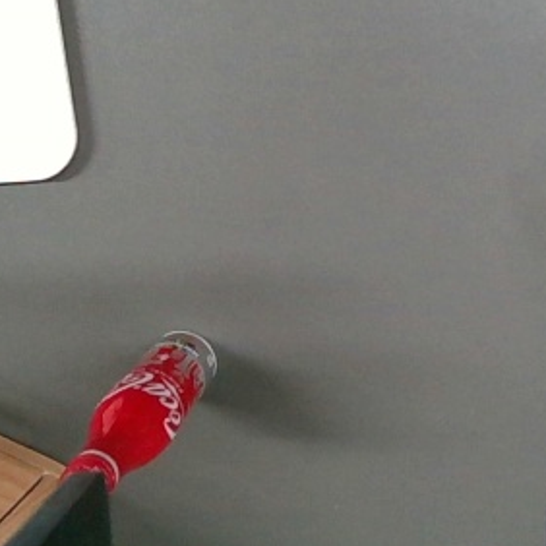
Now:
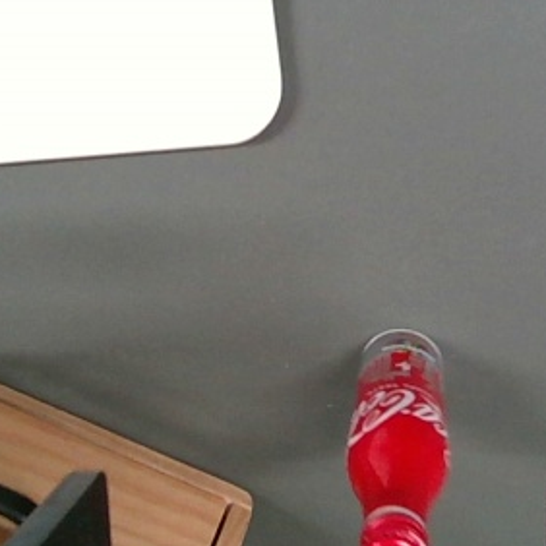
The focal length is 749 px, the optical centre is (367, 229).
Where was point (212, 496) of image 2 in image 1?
[31, 468]
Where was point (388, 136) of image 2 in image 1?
[162, 175]
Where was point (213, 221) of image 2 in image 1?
[30, 242]
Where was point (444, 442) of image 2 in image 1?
[167, 412]
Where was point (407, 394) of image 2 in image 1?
[148, 375]
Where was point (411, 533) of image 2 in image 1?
[102, 471]
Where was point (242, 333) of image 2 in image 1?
[57, 333]
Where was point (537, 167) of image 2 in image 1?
[280, 201]
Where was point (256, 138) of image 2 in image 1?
[58, 175]
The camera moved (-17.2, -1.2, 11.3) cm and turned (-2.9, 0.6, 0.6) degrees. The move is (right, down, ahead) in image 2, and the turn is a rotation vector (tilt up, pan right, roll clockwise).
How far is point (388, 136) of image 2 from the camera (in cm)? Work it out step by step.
Same point in image 1: (162, 175)
Lens distortion: small
With the camera's turn undone = (162, 175) rotated by (2.9, -0.6, -0.6) degrees = (152, 139)
Parallax in x = 152 − 388 = -236 px
Pixels from centre = 152 − 367 = -215 px
Depth = (focal length × move right − pixels from centre × move ahead) / parallax = (749 × (-17.2) − (-215) × 11.3) / (-236) = (-12882.8 − (-2429.5)) / (-236) = -10453.3 / (-236) = 44.3 cm
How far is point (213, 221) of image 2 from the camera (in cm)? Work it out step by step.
Same point in image 1: (30, 242)
Lens distortion: small
With the camera's turn undone = (30, 242) rotated by (2.9, -0.6, -0.6) degrees = (20, 208)
Parallax in x = 20 − 213 = -193 px
Pixels from centre = 20 − 367 = -347 px
Depth = (focal length × move right − pixels from centre × move ahead) / parallax = (749 × (-17.2) − (-347) × 11.3) / (-193) = (-12882.8 − (-3921.1)) / (-193) = -8961.7 / (-193) = 46.4 cm
